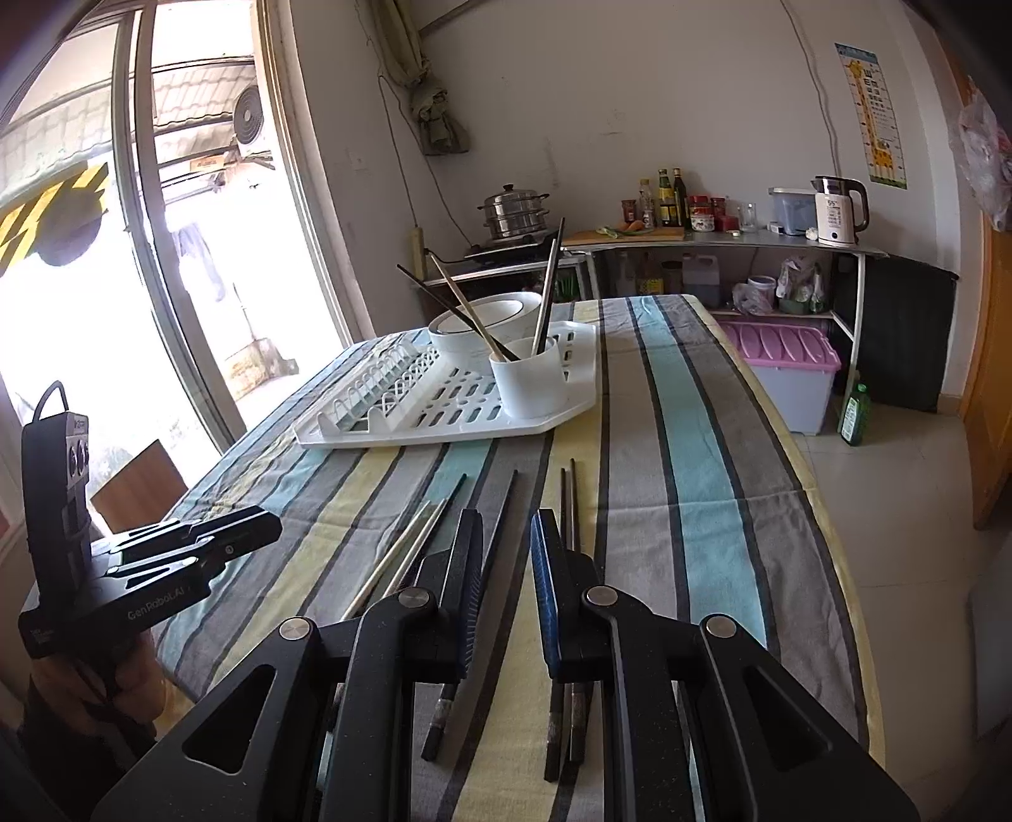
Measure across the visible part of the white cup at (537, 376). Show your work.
Real span ≈ 6.3 cm
Edge pixels: (498, 386), (562, 370)
Span in the image = √((562 - 498)² + (386 - 370)²) = 66 px
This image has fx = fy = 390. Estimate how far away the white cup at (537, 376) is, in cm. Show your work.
Distance from the camera = focal length × real span / span in the image = 390 × 6.3 / 66 = 37.2 cm
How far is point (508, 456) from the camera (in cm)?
35.1
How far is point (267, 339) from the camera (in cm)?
310.3
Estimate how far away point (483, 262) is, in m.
1.448
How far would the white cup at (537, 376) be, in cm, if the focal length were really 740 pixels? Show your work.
Distance from the camera = focal length × real span / span in the image = 740 × 6.3 / 66 = 70.6 cm
